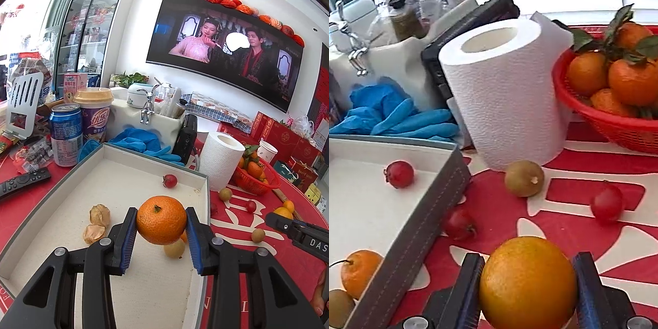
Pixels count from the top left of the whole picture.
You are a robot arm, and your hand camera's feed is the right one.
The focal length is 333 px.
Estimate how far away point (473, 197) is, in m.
0.255
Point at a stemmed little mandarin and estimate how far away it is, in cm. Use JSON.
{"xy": [361, 271], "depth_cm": 18.4}
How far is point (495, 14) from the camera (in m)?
0.333
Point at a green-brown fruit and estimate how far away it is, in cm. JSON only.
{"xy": [523, 178], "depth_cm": 22.7}
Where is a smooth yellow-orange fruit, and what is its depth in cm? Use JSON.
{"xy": [527, 298], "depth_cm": 9.2}
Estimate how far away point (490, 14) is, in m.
0.326
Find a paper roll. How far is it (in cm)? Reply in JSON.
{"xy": [503, 93], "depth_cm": 21.5}
